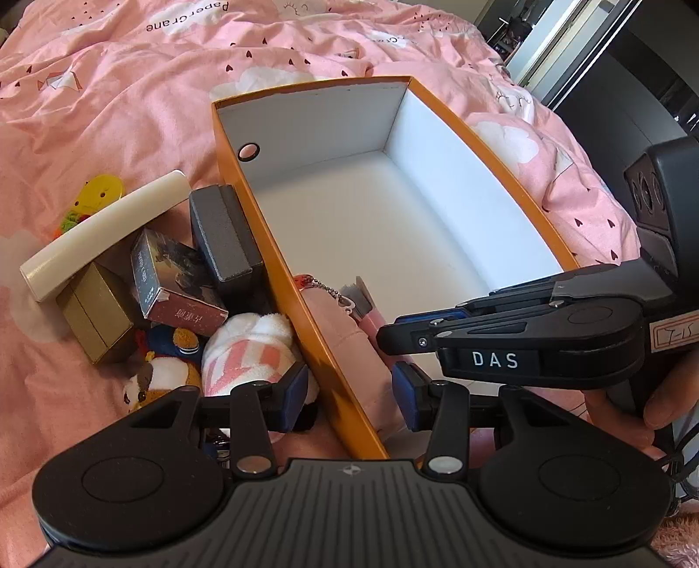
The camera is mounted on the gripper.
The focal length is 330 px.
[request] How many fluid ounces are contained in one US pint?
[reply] One US pint contains 16 US fluid ounces.
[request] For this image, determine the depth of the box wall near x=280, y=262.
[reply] 17.9 cm
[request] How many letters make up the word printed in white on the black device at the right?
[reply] Three letters
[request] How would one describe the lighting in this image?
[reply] Bright and fairly even
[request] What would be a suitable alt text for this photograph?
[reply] A black gripper reaches over an open box and assorted small items on a pink patterned bedspread.
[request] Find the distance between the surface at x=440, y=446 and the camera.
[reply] 6.7 cm
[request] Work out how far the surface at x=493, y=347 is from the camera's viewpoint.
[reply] 10.7 cm
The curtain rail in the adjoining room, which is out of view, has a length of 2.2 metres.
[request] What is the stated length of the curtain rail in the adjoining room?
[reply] The curtain rail is stated to be 2.2 metres long.
